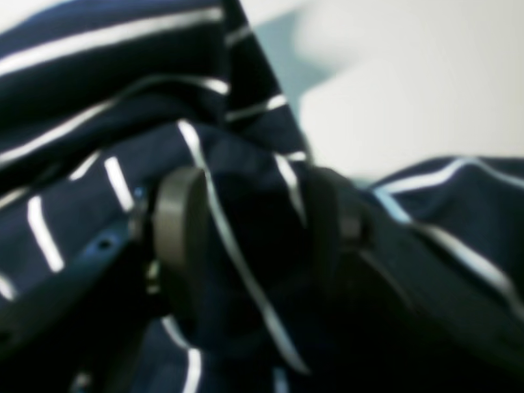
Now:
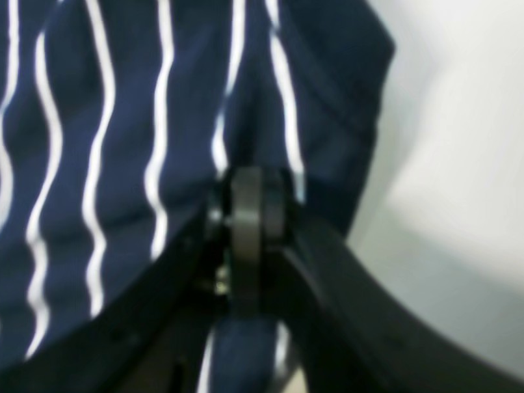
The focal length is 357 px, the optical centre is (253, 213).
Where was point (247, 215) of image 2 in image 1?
moved
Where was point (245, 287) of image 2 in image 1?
moved
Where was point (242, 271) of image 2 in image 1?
moved
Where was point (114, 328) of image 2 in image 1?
on the gripper
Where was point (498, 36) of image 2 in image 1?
out of view
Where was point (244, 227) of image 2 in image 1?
moved
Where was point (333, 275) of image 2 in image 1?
on the gripper
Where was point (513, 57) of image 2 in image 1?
out of view
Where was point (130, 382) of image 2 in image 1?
on the gripper
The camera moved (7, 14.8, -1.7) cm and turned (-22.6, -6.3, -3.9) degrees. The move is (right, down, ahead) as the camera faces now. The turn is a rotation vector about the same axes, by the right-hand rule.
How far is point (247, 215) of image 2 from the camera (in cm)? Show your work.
Match in image 1: it moved, so can't triangulate
Depth ~ 9.0 cm
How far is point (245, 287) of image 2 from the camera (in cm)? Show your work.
Match in image 1: it moved, so can't triangulate
Depth ~ 9.5 cm
